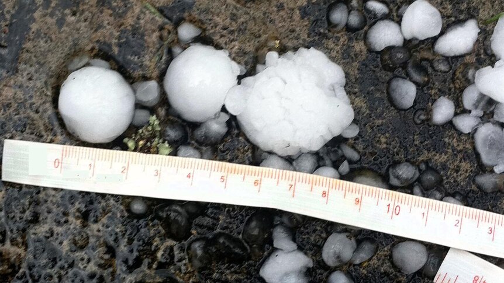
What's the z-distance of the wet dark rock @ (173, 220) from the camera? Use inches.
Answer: Estimated at 7.9 inches.
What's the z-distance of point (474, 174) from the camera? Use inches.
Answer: Estimated at 8.2 inches.
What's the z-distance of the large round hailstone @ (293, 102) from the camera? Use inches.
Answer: Estimated at 7.8 inches.
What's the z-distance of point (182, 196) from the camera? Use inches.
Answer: Estimated at 7.8 inches.
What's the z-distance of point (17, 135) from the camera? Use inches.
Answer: Estimated at 7.9 inches.
